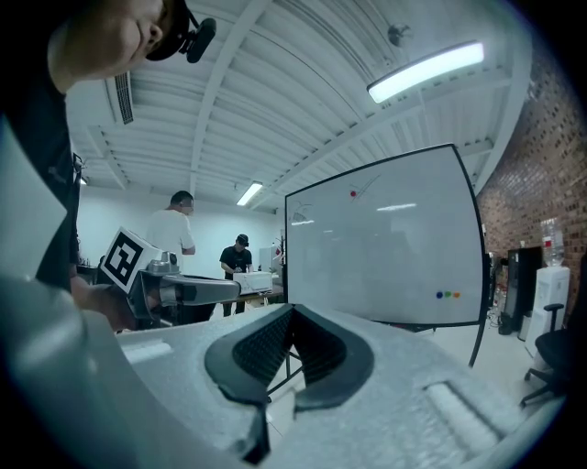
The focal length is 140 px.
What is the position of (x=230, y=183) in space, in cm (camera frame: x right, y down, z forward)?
(-149.0, -120.5, 296.4)

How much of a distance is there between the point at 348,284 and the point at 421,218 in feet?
1.684

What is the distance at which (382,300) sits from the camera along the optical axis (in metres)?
0.600

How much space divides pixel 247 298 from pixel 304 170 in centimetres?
222.6

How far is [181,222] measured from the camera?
1.038 meters

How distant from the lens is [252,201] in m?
3.834

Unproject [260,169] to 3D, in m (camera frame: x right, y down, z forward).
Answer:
(-0.666, -1.317, 2.561)

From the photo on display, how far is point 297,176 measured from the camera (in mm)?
2563

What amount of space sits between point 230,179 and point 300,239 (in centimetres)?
266.6

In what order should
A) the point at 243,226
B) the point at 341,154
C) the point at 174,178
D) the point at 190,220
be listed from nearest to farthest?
the point at 341,154, the point at 174,178, the point at 190,220, the point at 243,226

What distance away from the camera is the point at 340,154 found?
2172 millimetres

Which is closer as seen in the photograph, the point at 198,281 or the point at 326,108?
the point at 198,281

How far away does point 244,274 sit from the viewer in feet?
5.265

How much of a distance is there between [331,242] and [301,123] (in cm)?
172.0

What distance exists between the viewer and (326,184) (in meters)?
0.904

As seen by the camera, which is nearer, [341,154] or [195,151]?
[195,151]

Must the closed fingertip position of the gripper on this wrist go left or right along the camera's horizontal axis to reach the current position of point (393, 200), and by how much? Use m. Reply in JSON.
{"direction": "right", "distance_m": 0.520}

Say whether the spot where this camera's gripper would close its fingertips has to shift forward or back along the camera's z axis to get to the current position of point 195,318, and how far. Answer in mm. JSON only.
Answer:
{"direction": "forward", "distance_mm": 61}

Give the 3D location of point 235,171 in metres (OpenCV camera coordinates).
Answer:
(-1.216, -1.305, 2.579)

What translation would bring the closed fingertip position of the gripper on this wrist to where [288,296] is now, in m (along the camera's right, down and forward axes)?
(-0.040, 0.421, 0.914)

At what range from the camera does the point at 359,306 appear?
2.207 ft

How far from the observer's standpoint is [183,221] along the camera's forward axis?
106.3 centimetres

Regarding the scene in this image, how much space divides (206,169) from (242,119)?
4.792ft

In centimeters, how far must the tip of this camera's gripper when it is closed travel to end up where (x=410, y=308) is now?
75.3

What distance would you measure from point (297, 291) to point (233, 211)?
11.622 feet

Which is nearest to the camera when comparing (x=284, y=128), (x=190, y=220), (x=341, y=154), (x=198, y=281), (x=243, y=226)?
(x=198, y=281)

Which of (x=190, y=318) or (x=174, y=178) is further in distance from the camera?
(x=174, y=178)
